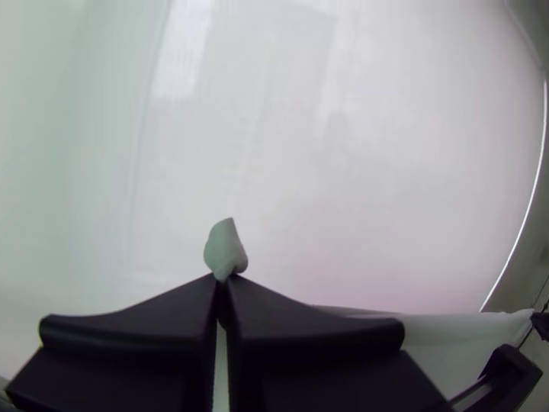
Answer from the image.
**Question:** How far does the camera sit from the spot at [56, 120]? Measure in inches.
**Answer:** About 10.0in.

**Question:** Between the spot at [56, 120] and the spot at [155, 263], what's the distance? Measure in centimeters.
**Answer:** About 26.5cm.

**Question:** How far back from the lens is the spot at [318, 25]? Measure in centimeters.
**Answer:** About 29.4cm.

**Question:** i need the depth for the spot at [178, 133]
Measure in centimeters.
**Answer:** About 31.0cm.

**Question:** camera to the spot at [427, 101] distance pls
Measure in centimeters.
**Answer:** About 37.7cm.

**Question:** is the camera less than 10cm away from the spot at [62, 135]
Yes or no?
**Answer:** No.

